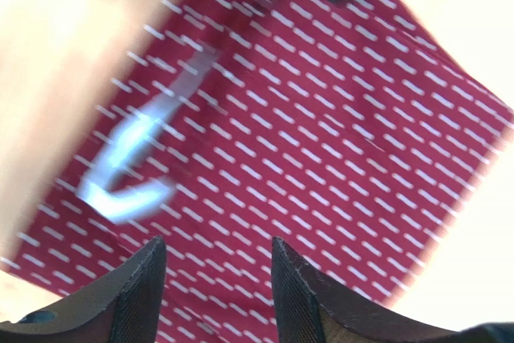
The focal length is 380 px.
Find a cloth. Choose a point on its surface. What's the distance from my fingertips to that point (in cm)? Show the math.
Where the fingertips would meet: at (218, 248), depth ≈ 14.9 cm
Cloth: at (329, 142), depth ≈ 23.4 cm
Ahead = object depth - fingertip depth = 23.4 - 14.9 = 8.5 cm
Right of the fingertips ≈ 6.9 cm
Down from the fingertips ≈ -5.5 cm
Distance = √(ahead² + right² + down²) = √(8.5² + 6.9² + (-5.5)²) = 12.3 cm
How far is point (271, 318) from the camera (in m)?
0.25
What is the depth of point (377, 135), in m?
0.24
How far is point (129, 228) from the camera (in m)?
0.23
